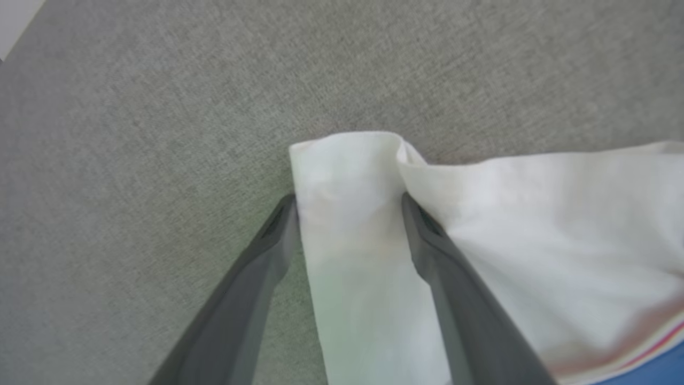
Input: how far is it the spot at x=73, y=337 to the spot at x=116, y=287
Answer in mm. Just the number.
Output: 43
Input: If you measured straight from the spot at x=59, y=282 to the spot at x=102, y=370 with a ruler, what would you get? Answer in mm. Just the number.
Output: 51
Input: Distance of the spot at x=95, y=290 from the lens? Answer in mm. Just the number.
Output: 117
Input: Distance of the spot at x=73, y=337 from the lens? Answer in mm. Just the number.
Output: 122
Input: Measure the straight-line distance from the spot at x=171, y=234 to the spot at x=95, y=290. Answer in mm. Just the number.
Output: 51
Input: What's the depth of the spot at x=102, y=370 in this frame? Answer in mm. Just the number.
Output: 125
